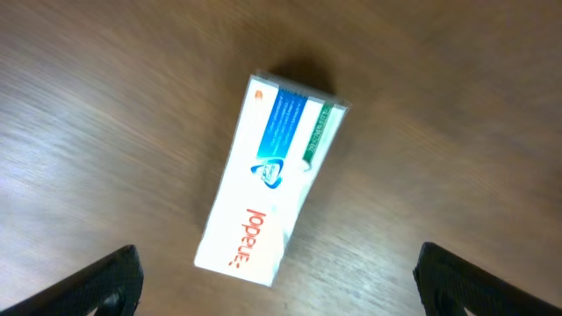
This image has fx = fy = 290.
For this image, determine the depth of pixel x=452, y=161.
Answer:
Somewhere near 180 mm.
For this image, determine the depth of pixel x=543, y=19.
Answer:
Somewhere near 152 mm.
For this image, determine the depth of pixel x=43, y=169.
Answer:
Somewhere near 183 mm.
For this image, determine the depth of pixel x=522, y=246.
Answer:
Somewhere near 201 mm.
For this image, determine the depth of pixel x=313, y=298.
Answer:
Somewhere near 219 mm.
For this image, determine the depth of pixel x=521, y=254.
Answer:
Somewhere near 204 mm.
